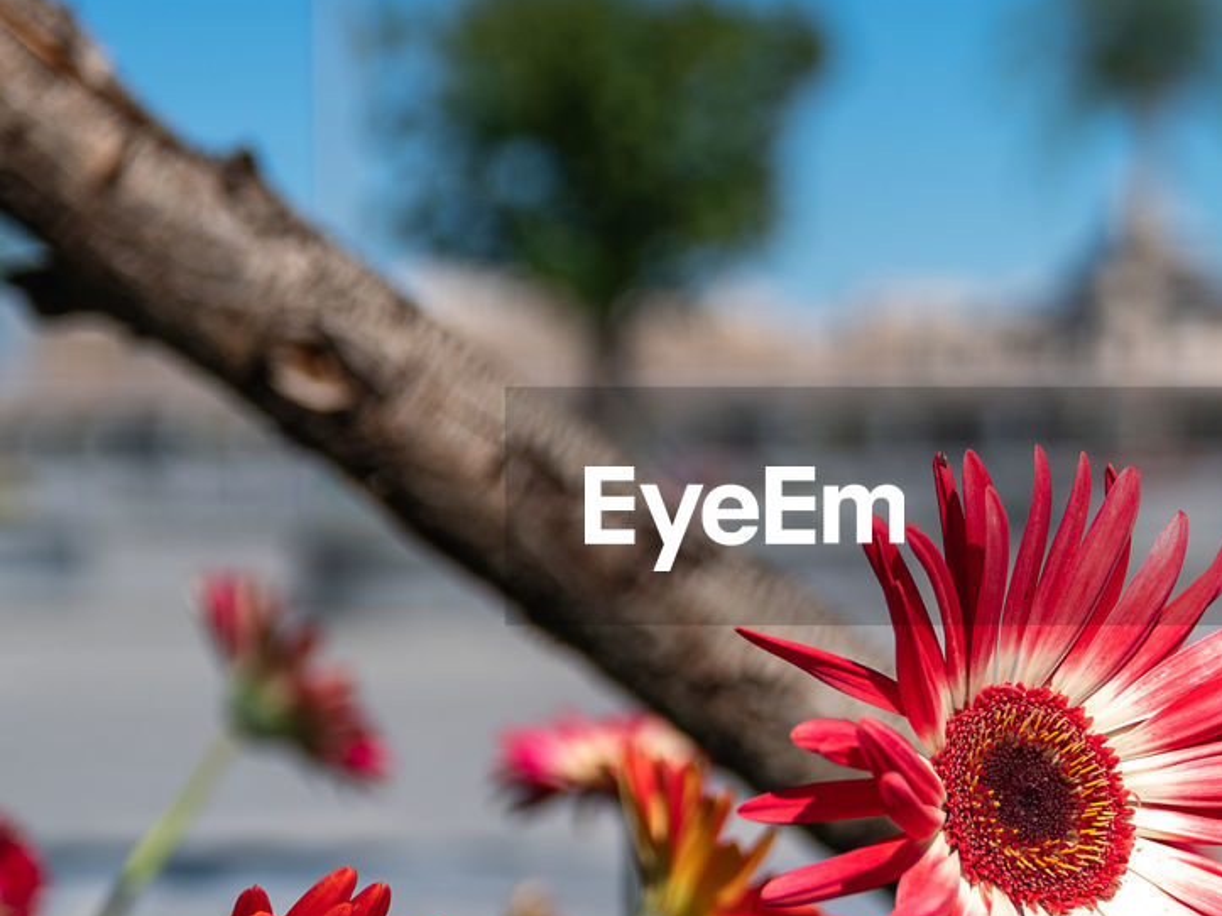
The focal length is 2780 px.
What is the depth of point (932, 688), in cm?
37.1
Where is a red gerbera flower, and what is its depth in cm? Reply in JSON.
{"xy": [1079, 808], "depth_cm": 38.5}
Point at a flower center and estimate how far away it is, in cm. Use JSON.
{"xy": [1033, 800], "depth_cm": 38.0}
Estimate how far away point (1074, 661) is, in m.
0.39
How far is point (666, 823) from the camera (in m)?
0.47
